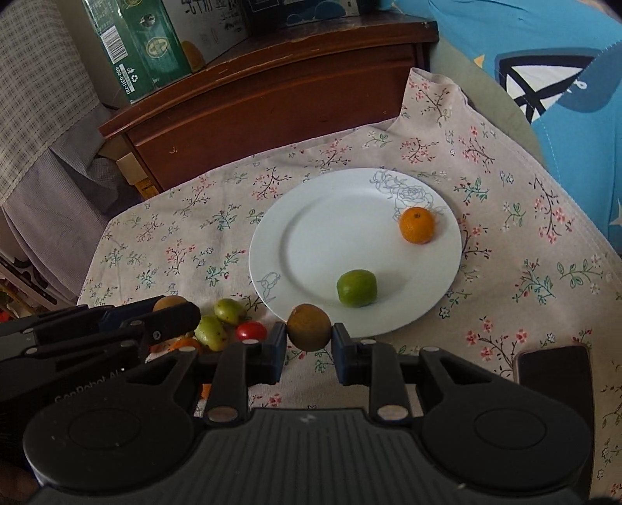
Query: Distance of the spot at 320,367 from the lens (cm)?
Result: ~21.7 cm.
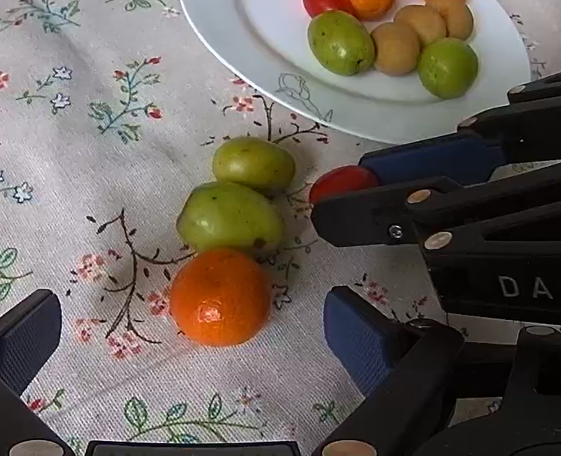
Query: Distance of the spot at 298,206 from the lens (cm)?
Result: ~21.4 cm.
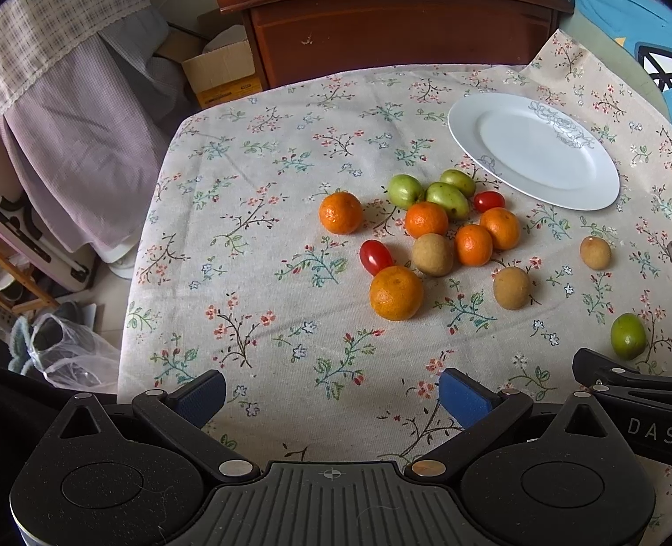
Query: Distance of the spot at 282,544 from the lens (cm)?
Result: ~3.8 cm.
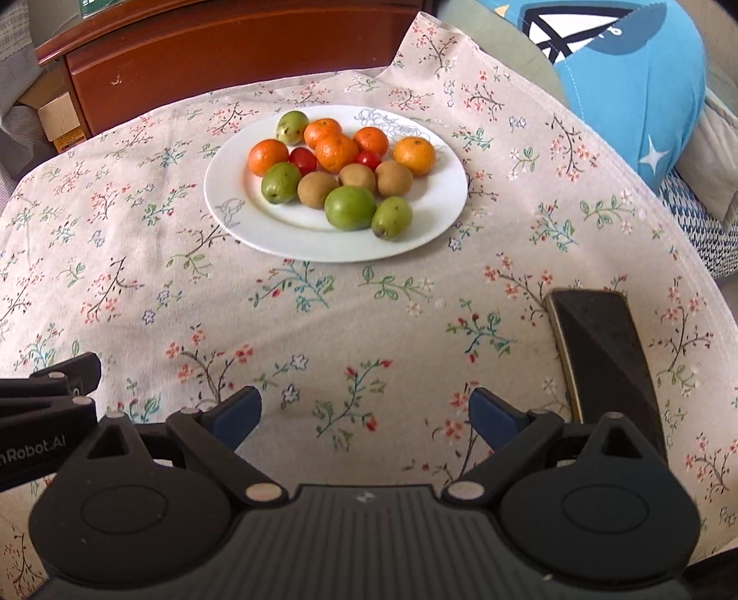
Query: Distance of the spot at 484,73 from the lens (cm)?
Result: ~25.1 cm.
